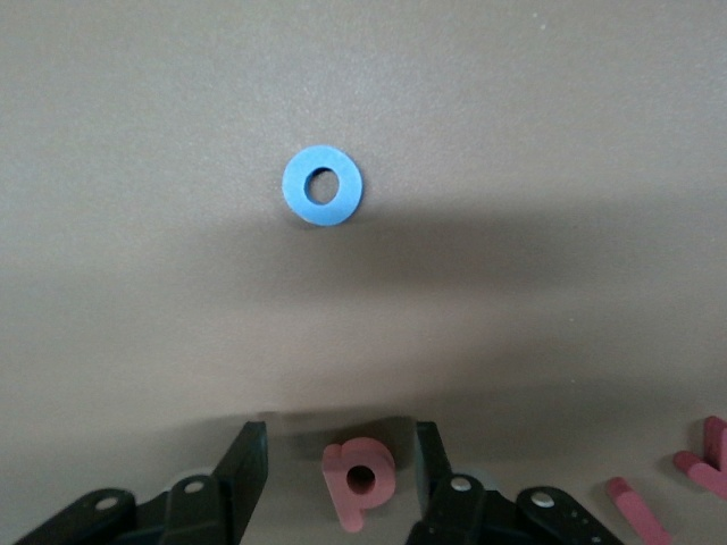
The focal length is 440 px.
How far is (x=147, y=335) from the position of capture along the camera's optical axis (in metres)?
0.16

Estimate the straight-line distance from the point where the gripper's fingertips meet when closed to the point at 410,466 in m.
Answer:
0.03

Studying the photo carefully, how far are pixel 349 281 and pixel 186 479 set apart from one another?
0.249 feet

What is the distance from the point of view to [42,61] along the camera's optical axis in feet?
0.46

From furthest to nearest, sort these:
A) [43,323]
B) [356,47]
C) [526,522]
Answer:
[43,323] > [356,47] > [526,522]

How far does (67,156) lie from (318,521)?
0.16 m

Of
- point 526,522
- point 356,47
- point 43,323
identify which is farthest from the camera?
point 43,323

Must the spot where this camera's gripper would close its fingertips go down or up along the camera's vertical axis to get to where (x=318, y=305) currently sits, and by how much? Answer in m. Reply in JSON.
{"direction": "up", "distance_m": 0.052}

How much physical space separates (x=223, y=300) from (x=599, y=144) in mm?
135

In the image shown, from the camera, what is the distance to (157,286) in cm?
15.4

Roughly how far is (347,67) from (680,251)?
12.6cm

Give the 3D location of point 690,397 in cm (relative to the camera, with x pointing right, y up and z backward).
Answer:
(11.6, -4.3, -15.6)

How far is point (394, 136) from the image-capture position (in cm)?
14.2

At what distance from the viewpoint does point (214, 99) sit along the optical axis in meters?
0.14

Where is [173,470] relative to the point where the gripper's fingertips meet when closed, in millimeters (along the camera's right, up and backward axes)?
(-64, -12, -4)

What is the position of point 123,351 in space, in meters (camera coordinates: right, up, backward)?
(-0.089, -0.027, -0.159)

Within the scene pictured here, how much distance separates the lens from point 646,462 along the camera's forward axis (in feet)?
0.53

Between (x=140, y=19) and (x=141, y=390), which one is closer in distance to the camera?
(x=140, y=19)

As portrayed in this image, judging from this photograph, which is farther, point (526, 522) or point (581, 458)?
point (581, 458)

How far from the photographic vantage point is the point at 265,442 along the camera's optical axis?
0.16 m

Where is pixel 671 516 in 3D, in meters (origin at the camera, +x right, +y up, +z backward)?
(0.116, -0.090, -0.166)

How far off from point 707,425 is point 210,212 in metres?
0.19

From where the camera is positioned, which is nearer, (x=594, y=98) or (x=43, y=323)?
(x=594, y=98)

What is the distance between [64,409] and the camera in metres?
0.16

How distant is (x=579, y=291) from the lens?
15.0cm

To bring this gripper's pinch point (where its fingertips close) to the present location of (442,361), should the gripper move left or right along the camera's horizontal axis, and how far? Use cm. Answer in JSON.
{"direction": "right", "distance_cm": 3.7}

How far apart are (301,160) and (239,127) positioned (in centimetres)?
2.4
